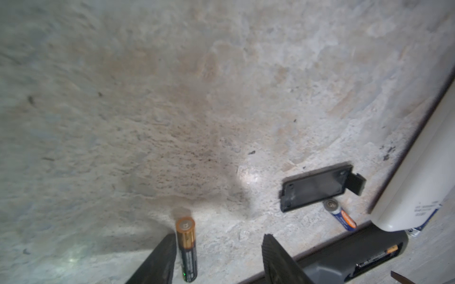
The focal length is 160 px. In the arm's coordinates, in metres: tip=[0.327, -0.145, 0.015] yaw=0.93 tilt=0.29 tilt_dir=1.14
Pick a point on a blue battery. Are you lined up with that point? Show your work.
Blue battery: at (332, 206)
Spot straight below the gripper: (214, 230)
Error right in the picture ≈ 0.086 m
Error up in the picture ≈ 0.005 m
Picture right, in the arm's axes = (cos(yaw), sin(yaw)) = (cos(0.93), sin(0.93)) = (0.598, 0.802)
Picture up, in the arm's axes = (-sin(yaw), cos(yaw)) = (-0.802, 0.598)
Move = error right * picture right + error up * picture up = 0.086 * (0.598, 0.802) + 0.005 * (-0.802, 0.598) = (0.047, 0.072) m
Target = tip + move = (0.327, -0.145) + (0.047, 0.072) = (0.374, -0.073) m
Length of the move = sqrt(0.047^2 + 0.072^2) = 0.086 m
Lined up (within 0.02 m)? 0.086 >= 0.02, so no
